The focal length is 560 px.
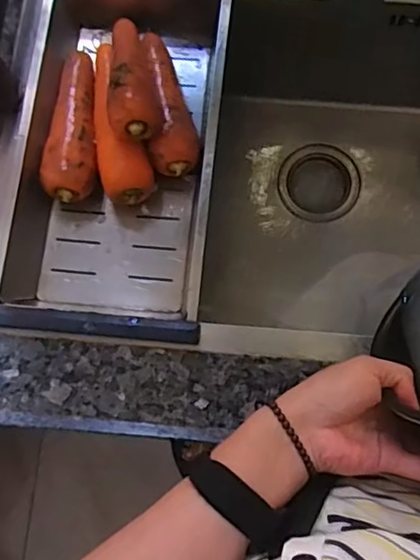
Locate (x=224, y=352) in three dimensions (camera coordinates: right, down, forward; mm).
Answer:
(13, 65, 508)

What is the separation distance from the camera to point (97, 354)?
512mm

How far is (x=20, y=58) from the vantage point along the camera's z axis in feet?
1.88

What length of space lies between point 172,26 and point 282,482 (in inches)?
19.43

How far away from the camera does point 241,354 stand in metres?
0.51

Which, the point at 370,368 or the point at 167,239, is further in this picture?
the point at 167,239

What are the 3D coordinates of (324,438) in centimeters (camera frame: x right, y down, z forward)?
(7.4, 10.2, 36.0)

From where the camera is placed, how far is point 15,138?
557mm

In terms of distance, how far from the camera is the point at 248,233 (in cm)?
71.5

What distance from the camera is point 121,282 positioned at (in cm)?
58.5

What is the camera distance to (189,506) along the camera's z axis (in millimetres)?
337

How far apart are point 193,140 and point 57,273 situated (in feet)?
0.64

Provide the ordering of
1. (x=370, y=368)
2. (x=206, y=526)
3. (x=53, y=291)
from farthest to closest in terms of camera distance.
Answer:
(x=53, y=291) > (x=370, y=368) > (x=206, y=526)

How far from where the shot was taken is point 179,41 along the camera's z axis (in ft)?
2.04

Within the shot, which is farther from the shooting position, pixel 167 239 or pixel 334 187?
pixel 334 187

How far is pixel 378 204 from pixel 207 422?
0.39 meters

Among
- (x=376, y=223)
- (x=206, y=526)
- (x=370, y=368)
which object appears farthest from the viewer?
(x=376, y=223)

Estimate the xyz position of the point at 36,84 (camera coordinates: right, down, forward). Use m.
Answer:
(-0.174, -0.197, 0.570)

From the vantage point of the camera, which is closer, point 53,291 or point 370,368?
point 370,368

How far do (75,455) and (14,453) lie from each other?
0.14 metres

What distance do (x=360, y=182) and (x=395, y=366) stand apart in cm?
42.1

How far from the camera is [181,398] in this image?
50.3 centimetres

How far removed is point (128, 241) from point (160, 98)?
0.15 metres
